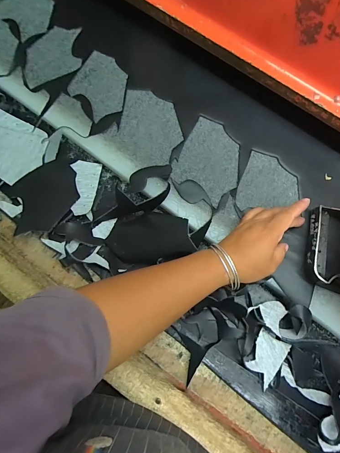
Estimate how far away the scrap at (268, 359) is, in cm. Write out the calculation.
Opposite edges: (290, 344), (263, 390)
Actual size ≈ 7.5 cm
Apparent size = √((290 − 263)² + (390 − 344)²) = 53 px
Focal length ≈ 260 px
Distance from the camera = focal length × actual size ÷ apparent size = 260 × 7.5 ÷ 53 = 36.8 cm
